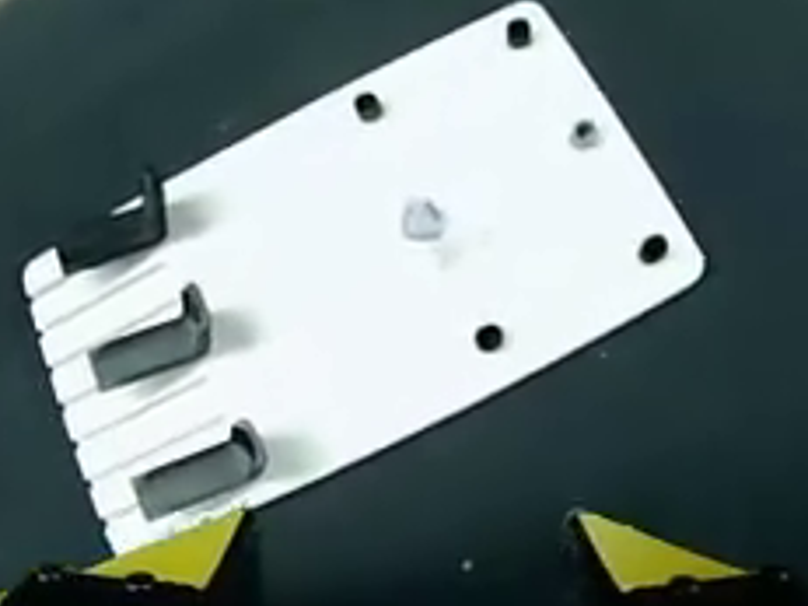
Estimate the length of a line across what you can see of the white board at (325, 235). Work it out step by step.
True size ≈ 15.8 cm
Endpoints: (271, 127), (422, 428)
Apparent size = √((422 − 271)² + (428 − 127)²) = 337 px
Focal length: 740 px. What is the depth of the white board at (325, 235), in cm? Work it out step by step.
Distance from the camera = focal length × true size ÷ apparent size = 740 × 15.8 ÷ 337 = 34.7 cm
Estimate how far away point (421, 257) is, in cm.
32.3
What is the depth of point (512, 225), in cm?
32.1
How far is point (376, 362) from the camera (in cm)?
31.4
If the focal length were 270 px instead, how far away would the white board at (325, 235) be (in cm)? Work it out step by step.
Distance from the camera = focal length × true size ÷ apparent size = 270 × 15.8 ÷ 337 = 12.7 cm
